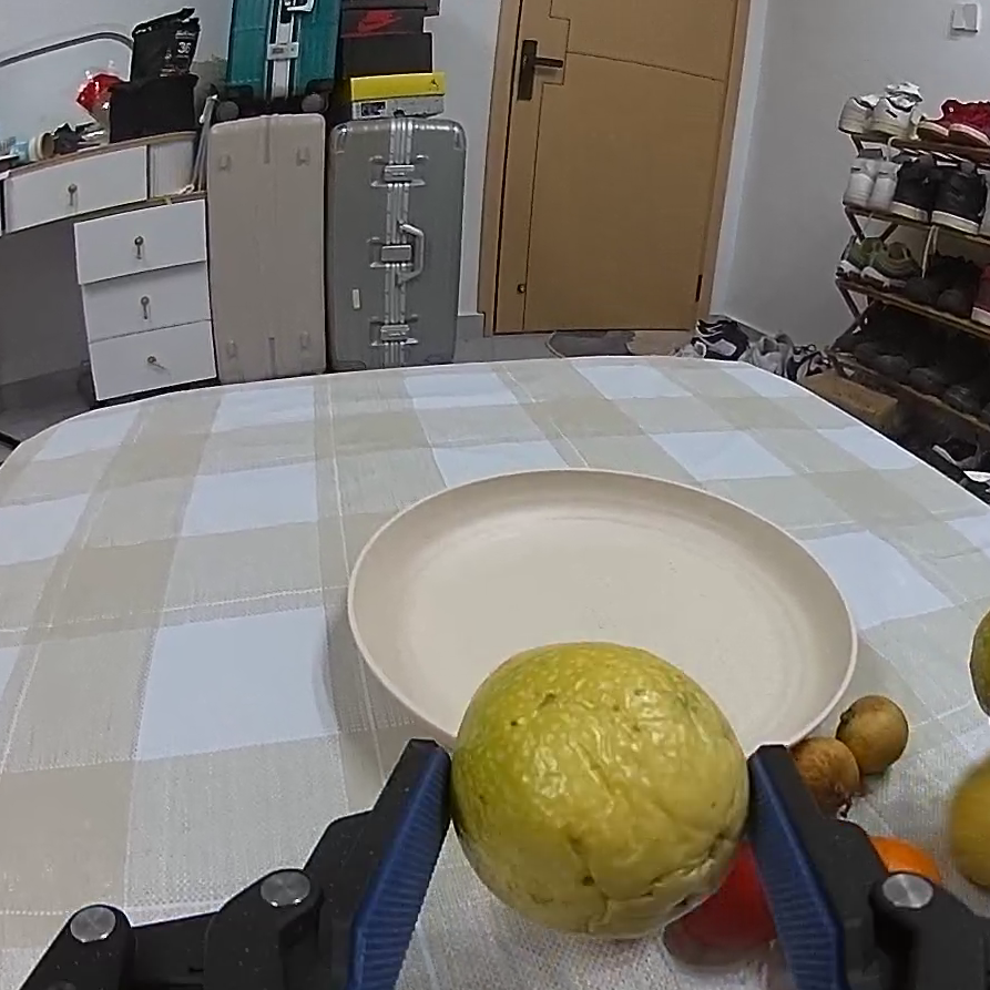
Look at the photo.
Give the pixel coordinates of the tabletop. Not visible? Then just say "null".
=> (169, 683)
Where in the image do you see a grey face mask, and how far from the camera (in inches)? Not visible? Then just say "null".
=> null
Point to a smooth yellow-green fruit. Not visible? Then just say "null".
=> (601, 804)
